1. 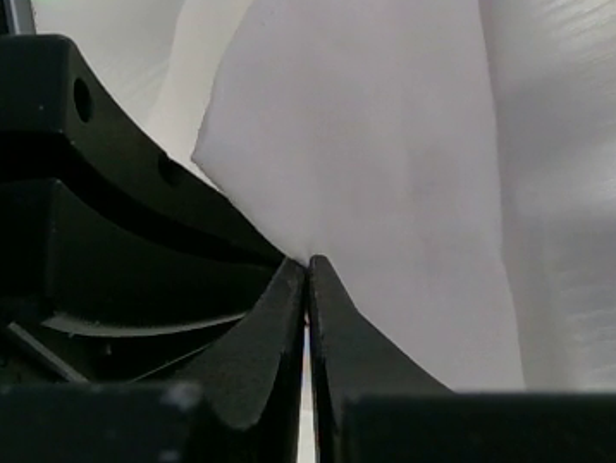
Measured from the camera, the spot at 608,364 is 15.9 centimetres away.
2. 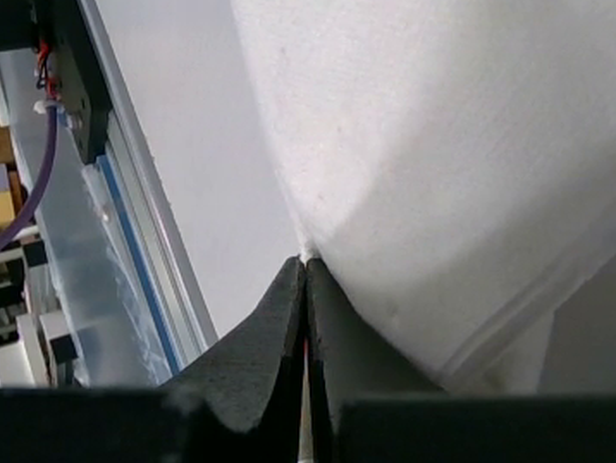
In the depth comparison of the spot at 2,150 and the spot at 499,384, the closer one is the spot at 499,384.
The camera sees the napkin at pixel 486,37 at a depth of 9.7 centimetres.
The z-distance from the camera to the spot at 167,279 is 30.8 centimetres.
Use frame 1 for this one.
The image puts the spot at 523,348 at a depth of 17.3 centimetres.
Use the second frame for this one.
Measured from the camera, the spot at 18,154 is 79.4 centimetres away.
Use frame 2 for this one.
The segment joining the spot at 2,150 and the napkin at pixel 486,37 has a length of 404.6 centimetres.
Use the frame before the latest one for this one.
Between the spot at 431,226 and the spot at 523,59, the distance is 5.0 centimetres.
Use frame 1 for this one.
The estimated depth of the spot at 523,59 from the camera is 16.5 centimetres.
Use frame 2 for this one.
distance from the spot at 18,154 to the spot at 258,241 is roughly 68.9 centimetres
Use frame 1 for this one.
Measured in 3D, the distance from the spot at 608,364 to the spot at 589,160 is 4.8 centimetres.
